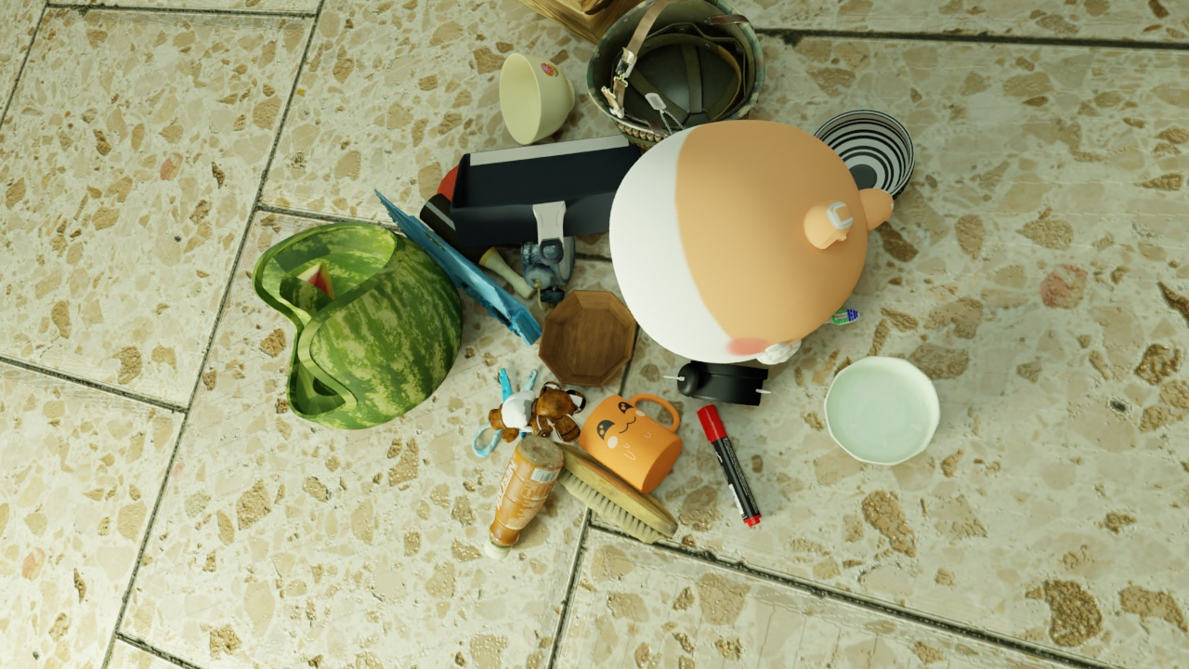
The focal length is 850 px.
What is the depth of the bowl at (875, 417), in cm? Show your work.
Opposite edges: (823, 410), (940, 410)
Real size across the view ≈ 12.6 cm
Apparent size = 940 − 823 = 117 px
Depth = focal length × real size ÷ apparent size = 850 × 12.6 ÷ 117 = 91.5 cm
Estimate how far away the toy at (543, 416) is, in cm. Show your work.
Opposite edges: (489, 411), (582, 410)
Real size across the view ≈ 11.6 cm
Apparent size = √((582 − 489)² + (411 − 410)²) = 93 px
Depth = focal length × real size ÷ apparent size = 850 × 11.6 ÷ 93 = 106.0 cm
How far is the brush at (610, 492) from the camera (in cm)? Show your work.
Opposite edges: (557, 445), (677, 525)
Real size across the view ≈ 17.1 cm
Apparent size = √((677 − 557)² + (525 − 445)²) = 144 px
Depth = focal length × real size ÷ apparent size = 850 × 17.1 ÷ 144 = 100.9 cm
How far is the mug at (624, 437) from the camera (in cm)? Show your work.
Opposite edges: (594, 408), (673, 466)
Real size across the view ≈ 11.6 cm
Apparent size = √((673 − 594)² + (466 − 408)²) = 98 px
Depth = focal length × real size ÷ apparent size = 850 × 11.6 ÷ 98 = 100.6 cm
